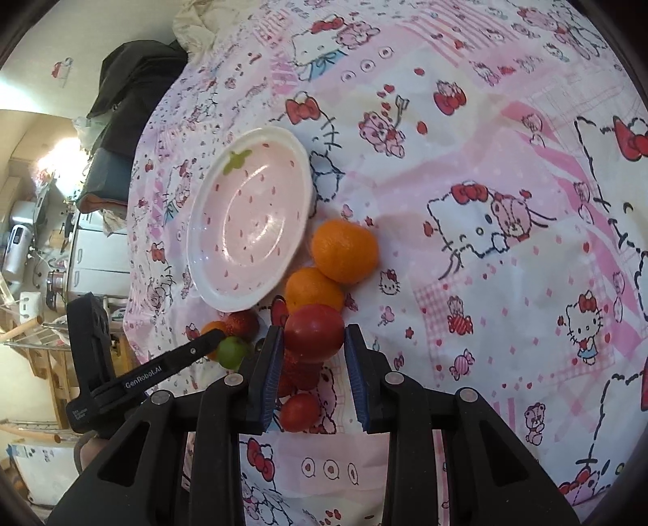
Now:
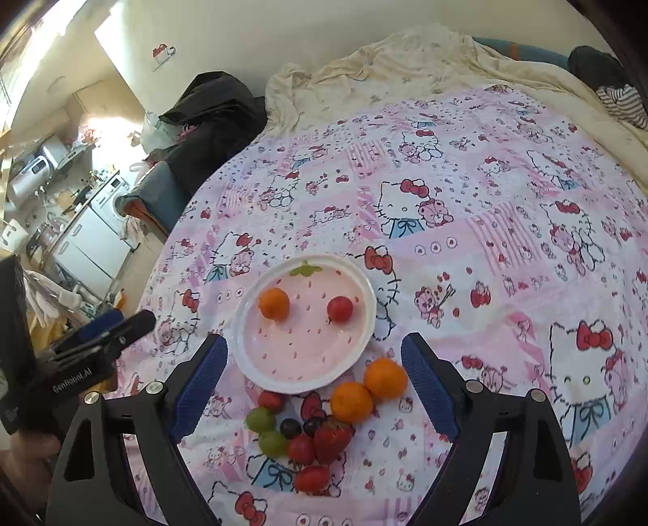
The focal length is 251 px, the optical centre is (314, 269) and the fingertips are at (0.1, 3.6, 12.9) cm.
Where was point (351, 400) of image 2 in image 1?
[301, 295]
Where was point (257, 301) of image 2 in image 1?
[204, 219]
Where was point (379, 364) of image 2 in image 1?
[322, 232]
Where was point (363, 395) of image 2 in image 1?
[318, 282]
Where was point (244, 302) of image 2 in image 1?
[192, 226]
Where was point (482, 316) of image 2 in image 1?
[463, 122]
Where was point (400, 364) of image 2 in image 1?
[362, 225]
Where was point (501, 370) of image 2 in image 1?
[523, 197]
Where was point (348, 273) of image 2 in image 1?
[274, 139]
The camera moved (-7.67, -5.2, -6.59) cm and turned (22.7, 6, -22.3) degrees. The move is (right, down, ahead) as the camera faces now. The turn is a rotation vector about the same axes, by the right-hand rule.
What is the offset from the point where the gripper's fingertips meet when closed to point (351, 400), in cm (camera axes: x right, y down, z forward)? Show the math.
Match in image 1: (301, 295)
Lens distortion: noticeable, but triangulation still works here
Corrected for the turn = (301, 295) rotated by (-22.7, -6, 22.3) degrees = (240, 390)
Disparity in x = 240 − 351 = -111 px
Pixels from centre = 240 − 314 = -74 px
Depth = (focal length × move right − pixels from centre × move ahead) ÷ disparity = (251 × (-7.67) − (-74) × (-6.59)) ÷ (-111) = (-1925.17 − 487.66) ÷ (-111) = -2412.83 ÷ (-111) = 21.7 cm
Right of the camera ≈ 3.6 cm
Down from the camera ≈ 12.7 cm
From the fingertips = (right, down, depth) − fingertips = (3.6, 12.7, 21.7) − (0.1, 3.6, 12.9) = (3.5, 9.1, 8.8) cm
Would the fingertips close on that exact spot? no
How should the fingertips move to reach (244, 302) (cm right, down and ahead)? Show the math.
Match in image 1: (192, 226)
Lens distortion: too large to triangulate
Depth by eye ≈ 35.6 cm
Right of the camera ≈ -10.2 cm
Down from the camera ≈ 4.9 cm
From the fingertips = (right, down, depth) − fingertips = (-10.2, 4.9, 35.6) − (0.1, 3.6, 12.9) = (-10.3, 1.3, 22.7) cm
Would the fingertips close on that exact spot? no
